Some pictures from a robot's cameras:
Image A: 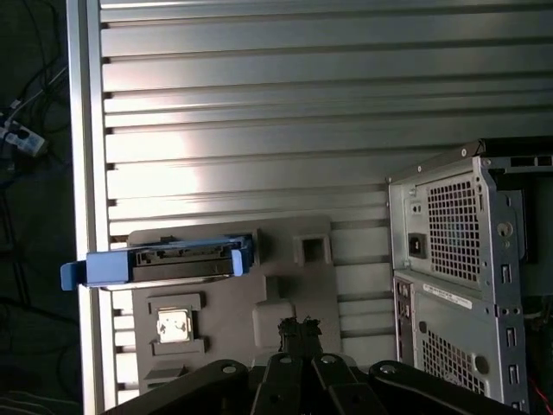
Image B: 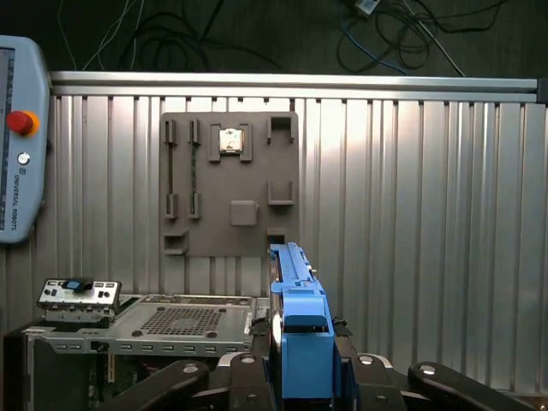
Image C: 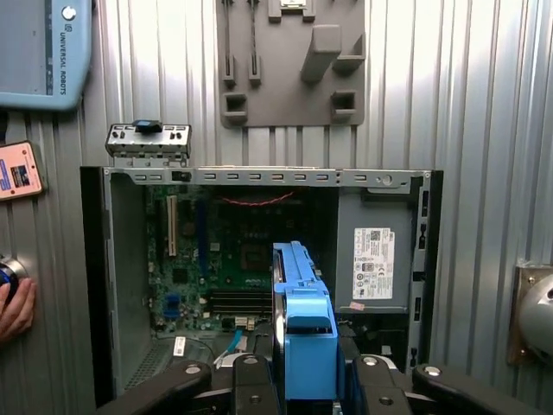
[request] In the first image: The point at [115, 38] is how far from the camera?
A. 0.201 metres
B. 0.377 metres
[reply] B
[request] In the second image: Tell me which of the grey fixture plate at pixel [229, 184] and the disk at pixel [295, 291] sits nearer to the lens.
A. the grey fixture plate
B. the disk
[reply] B
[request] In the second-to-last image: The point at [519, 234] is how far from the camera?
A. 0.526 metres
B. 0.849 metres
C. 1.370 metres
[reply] A
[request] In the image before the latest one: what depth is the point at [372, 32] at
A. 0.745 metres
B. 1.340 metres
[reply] B
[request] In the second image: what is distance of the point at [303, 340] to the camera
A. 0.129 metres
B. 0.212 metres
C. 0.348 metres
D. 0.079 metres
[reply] A
